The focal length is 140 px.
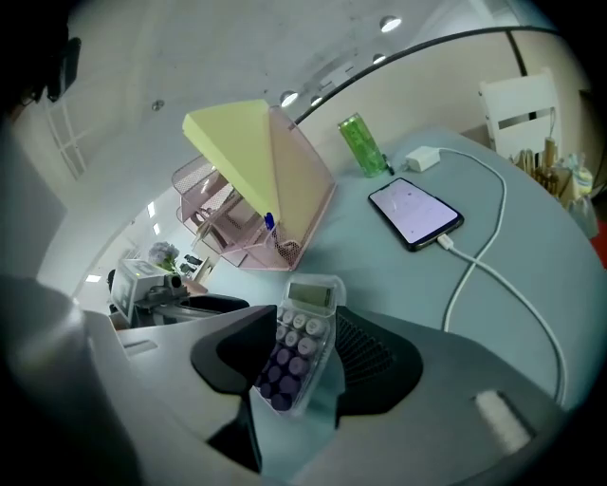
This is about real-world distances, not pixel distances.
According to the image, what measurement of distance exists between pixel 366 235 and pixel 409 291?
0.105m

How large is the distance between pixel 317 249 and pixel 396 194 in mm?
167

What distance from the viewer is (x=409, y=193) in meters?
0.188

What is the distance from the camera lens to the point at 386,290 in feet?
0.428

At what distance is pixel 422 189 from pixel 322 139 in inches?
17.54

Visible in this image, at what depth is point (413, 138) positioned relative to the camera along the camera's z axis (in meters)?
0.326

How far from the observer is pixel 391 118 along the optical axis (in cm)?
35.6

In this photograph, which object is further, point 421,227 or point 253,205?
point 253,205

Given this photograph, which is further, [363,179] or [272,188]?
[363,179]

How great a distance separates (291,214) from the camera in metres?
0.288

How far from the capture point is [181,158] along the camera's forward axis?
2.125m

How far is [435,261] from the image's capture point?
112mm

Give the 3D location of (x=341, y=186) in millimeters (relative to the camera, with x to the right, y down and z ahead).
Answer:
(108, -145, 392)

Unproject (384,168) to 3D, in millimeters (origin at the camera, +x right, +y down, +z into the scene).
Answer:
(191, -163, 296)

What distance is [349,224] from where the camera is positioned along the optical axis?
0.250m

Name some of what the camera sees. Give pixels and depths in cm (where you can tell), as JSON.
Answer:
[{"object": "black smartphone", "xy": [415, 214], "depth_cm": 15.7}, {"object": "calculator", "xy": [296, 351]}]

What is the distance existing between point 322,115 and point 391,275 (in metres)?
0.558

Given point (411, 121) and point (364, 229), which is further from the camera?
point (411, 121)
